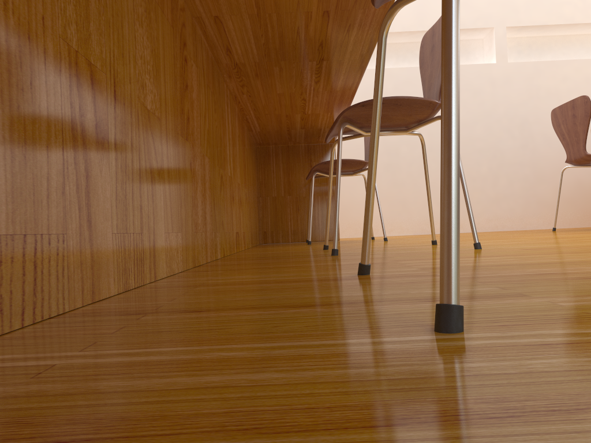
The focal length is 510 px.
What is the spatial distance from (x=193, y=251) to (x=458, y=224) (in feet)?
2.60

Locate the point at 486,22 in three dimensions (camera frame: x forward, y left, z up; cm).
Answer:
(368, -138, 143)

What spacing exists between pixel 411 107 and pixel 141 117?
0.80 meters

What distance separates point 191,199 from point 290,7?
48cm

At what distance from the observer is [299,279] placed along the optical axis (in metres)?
0.69

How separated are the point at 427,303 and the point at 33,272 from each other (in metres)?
0.32

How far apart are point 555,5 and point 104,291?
4091mm

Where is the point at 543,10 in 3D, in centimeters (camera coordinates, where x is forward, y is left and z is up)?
(368, -178, 152)

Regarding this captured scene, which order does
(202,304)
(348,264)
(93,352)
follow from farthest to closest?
(348,264) > (202,304) > (93,352)

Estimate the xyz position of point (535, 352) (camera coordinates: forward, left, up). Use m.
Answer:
(0.25, -0.12, -0.06)

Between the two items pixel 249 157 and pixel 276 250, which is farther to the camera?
pixel 249 157

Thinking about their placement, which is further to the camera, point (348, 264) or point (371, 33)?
point (371, 33)

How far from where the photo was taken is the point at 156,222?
0.78 meters

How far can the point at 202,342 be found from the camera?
311 millimetres

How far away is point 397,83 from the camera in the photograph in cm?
368

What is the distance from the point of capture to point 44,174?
44 cm

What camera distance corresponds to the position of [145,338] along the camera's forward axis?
1.09ft

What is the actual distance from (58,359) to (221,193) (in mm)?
1217

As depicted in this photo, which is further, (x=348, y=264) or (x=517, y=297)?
(x=348, y=264)

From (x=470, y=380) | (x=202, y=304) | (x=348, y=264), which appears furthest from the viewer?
(x=348, y=264)

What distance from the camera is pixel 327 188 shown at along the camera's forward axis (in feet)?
9.50

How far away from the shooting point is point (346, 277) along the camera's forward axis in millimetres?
694

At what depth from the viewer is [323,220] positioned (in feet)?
9.49
